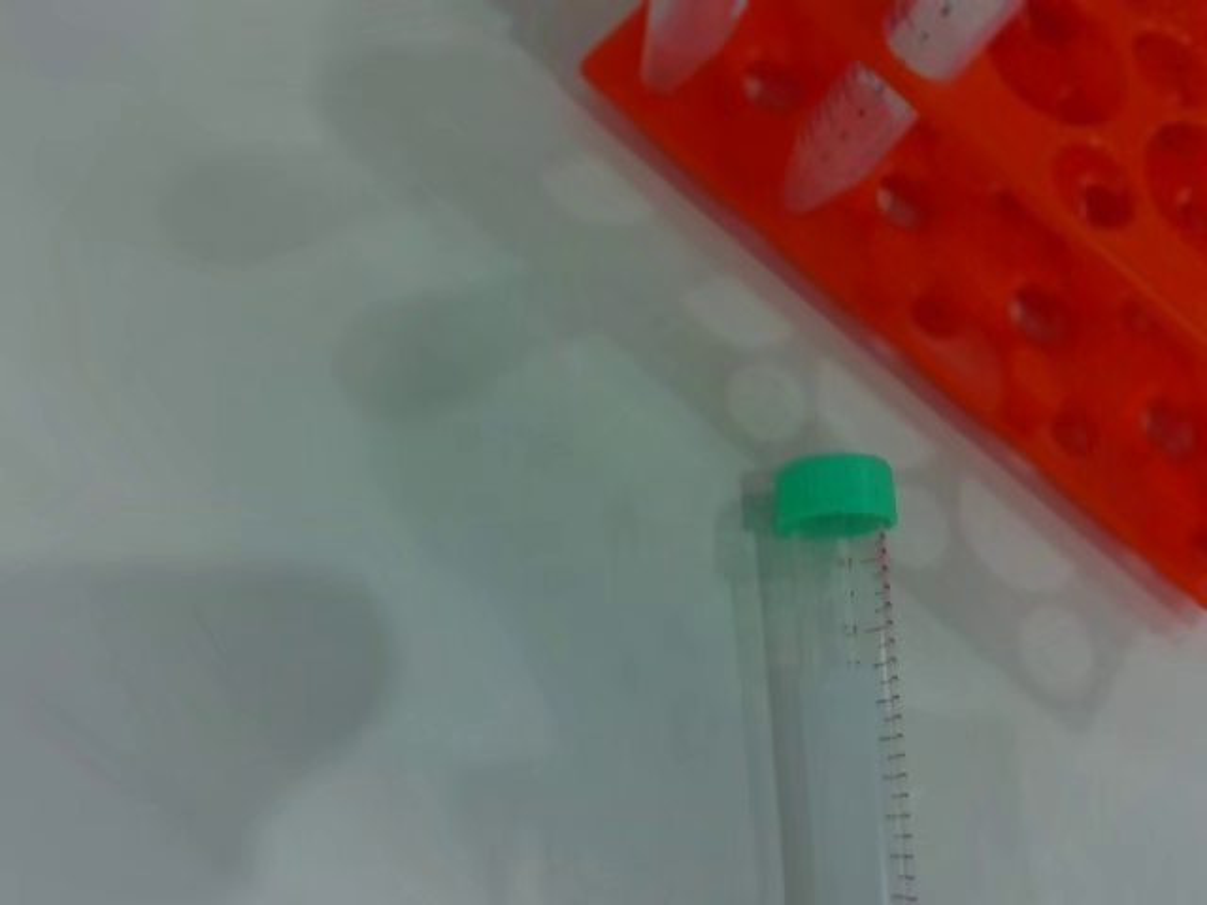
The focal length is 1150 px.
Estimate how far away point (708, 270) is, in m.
0.222
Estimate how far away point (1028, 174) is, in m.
0.181
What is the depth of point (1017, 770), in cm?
20.8
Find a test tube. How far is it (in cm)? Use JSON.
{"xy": [832, 640], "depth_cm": 20.3}
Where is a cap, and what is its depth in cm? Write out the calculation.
Position in the image: (840, 494)
Edge pixels: (776, 495), (894, 495)
Size in the image = 894 - 776 = 118 px
Real size ≈ 2.0 cm
Depth = focal length * real size / size in the image = 1150 * 2.0 / 118 = 19.5 cm
